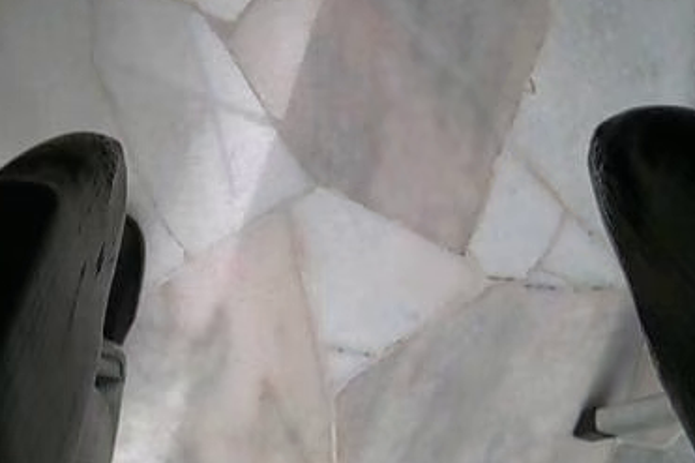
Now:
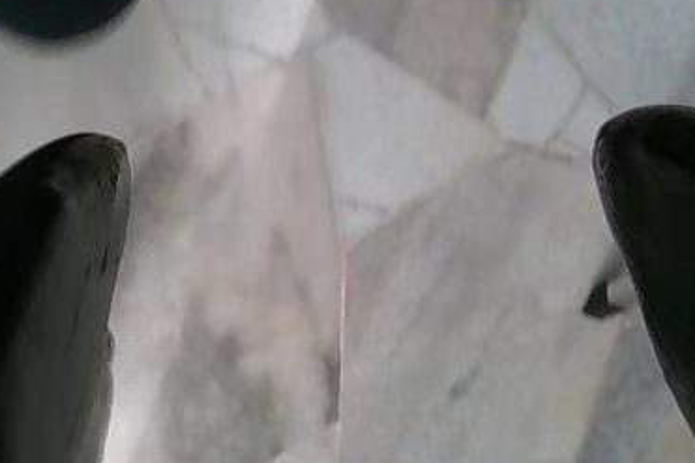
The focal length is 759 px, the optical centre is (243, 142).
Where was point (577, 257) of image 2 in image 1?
[565, 383]
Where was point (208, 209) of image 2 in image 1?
[196, 366]
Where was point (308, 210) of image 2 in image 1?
[294, 359]
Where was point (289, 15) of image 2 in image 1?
[264, 172]
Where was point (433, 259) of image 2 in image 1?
[421, 396]
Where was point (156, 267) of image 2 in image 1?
[148, 426]
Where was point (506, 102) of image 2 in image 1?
[486, 237]
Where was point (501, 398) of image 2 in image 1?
out of view
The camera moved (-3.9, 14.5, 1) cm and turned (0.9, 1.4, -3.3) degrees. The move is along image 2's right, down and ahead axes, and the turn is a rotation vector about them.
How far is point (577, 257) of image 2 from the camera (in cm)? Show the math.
Same point in image 1: (565, 383)
Lens distortion: small
With the camera's turn undone = (565, 383) rotated by (-0.9, -1.4, 3.3) degrees = (530, 411)
Shift in y = 411 − 257 = 154 px
Pixels from centre = 411 − 142 = 269 px
Depth = (focal length × move down − pixels from centre × move ahead) ÷ shift = (759 × 14.5 − 269 × 1) ÷ 154 = (11005.5 − 269) ÷ 154 = 10736.5 ÷ 154 = 69.7 cm
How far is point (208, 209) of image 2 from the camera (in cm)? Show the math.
Same point in image 1: (196, 366)
Lens distortion: small
With the camera's turn undone = (196, 366) rotated by (-0.9, -1.4, 3.3) degrees = (164, 376)
Shift in y = 376 − 209 = 167 px
Pixels from centre = 376 − 142 = 234 px
Depth = (focal length × move down − pixels from centre × move ahead) ÷ shift = (759 × 14.5 − 234 × 1) ÷ 167 = (11005.5 − 234) ÷ 167 = 10771.5 ÷ 167 = 64.5 cm
